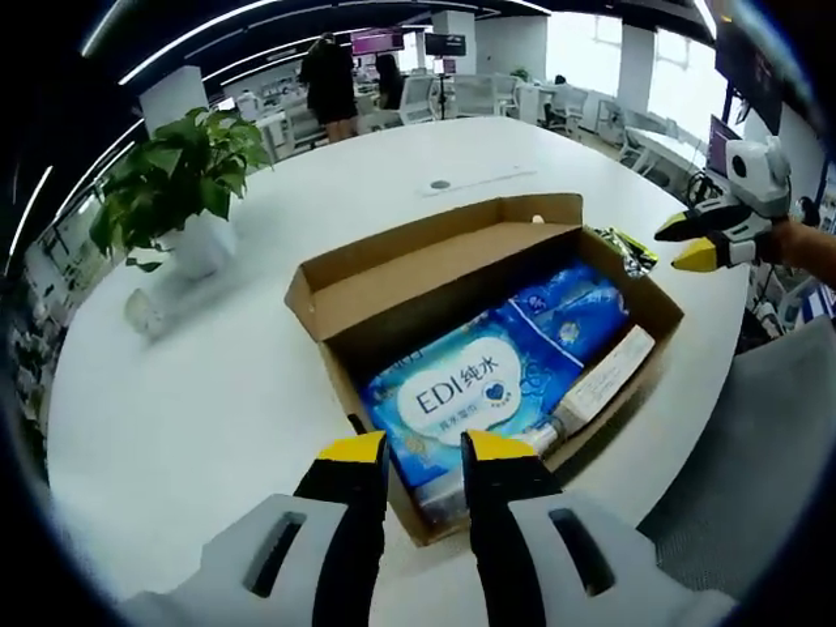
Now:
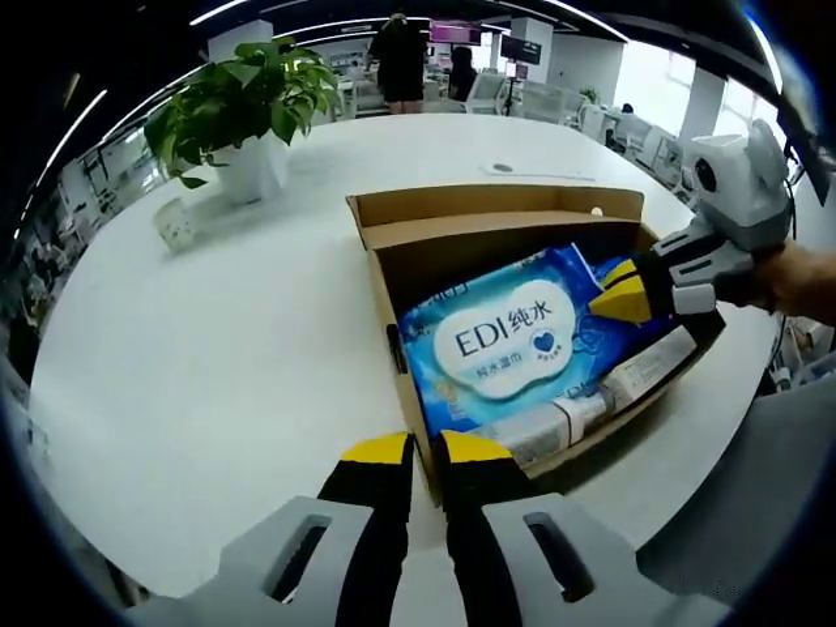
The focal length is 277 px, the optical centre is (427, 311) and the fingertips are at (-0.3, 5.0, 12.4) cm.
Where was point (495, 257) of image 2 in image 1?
[443, 321]
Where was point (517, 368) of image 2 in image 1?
[474, 417]
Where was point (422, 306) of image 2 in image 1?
[383, 374]
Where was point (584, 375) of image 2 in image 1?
[535, 413]
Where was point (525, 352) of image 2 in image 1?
[479, 402]
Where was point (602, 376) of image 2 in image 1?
[552, 409]
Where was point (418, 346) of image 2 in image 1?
[385, 408]
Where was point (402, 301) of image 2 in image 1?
[365, 371]
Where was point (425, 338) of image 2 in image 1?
[389, 401]
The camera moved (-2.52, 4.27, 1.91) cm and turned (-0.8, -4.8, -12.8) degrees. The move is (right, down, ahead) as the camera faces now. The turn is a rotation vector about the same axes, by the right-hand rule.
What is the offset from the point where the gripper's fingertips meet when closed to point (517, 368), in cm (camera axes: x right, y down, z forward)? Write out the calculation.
Same point in image 1: (474, 417)
Lens distortion: small
With the camera's turn undone = (474, 417) rotated by (0.8, 4.8, 12.8) degrees = (473, 425)
Disparity in y = 425 - 368 = 57 px
Pixels from centre = 425 - 311 = 114 px
Depth = (focal length × move down - pixels from centre × move ahead) / disparity = (277 × 4.27 - 114 × 1.91) / 57 = (1182.79 - 217.74) / 57 = 965.05 / 57 = 16.9 cm
Right of the camera ≈ 5.7 cm
Down from the camera ≈ 3.7 cm
From the fingertips = (right, down, depth) - fingertips = (5.7, 3.7, 16.9) - (-0.3, 5.0, 12.4) = (6.0, -1.3, 4.5) cm
Would the fingertips close on that exact spot? no
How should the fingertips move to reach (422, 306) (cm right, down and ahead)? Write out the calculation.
Same point in image 1: (383, 374)
Lens distortion: small
With the camera's turn undone = (383, 374) rotated by (0.8, 4.8, 12.8) degrees = (394, 361)
Disparity in y = 361 - 306 = 55 px
Pixels from centre = 361 - 311 = 50 px
Depth = (focal length × move down - pixels from centre × move ahead) / disparity = (277 × 4.27 - 50 × 1.91) / 55 = (1182.79 - 95.5) / 55 = 1087.29 / 55 = 19.8 cm
Right of the camera = (x - centre x) × depth / focal length = (422 - 427) × 19.8 / 277 = -0.4 cm
Down from the camera = (y - centre y) × depth / focal length = (306 - 311) × 19.8 / 277 = -0.4 cm
From the fingertips = (right, down, depth) - fingertips = (-0.4, -0.4, 19.8) - (-0.3, 5.0, 12.4) = (-0.1, -5.4, 7.4) cm
Would the fingertips close on that exact spot? no
